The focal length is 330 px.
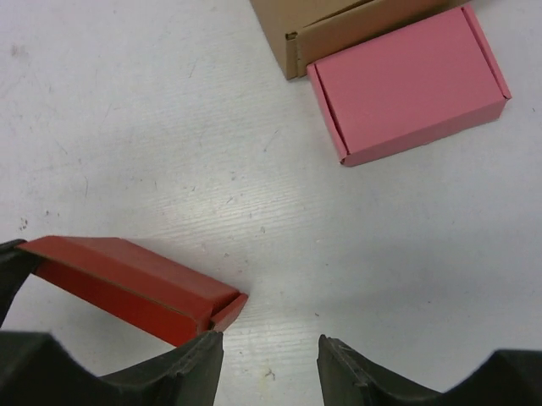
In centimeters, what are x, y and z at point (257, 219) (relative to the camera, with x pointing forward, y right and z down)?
(26.9, -0.9, 1.4)

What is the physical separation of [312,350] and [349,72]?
0.21 meters

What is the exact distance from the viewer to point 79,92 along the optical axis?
299 mm

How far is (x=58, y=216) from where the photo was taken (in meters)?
0.29

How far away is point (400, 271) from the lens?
252mm

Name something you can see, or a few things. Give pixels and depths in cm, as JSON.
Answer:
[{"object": "small pink box", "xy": [411, 85], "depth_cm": 23.4}, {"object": "paper box", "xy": [128, 283], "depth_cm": 19.1}]

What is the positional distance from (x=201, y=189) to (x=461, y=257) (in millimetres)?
209

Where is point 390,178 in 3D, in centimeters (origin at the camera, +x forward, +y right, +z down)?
(25.8, 9.4, -1.8)

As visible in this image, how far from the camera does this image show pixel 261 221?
0.27 metres

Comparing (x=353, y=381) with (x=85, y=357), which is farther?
(x=85, y=357)

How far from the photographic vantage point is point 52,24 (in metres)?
0.31

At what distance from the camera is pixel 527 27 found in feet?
0.83

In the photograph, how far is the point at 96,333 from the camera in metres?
0.28

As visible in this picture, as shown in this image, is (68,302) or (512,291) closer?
(512,291)

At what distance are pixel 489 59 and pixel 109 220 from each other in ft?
1.04

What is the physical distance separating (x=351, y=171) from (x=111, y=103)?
0.710ft

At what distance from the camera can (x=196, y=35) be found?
288 millimetres

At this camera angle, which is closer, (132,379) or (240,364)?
(132,379)
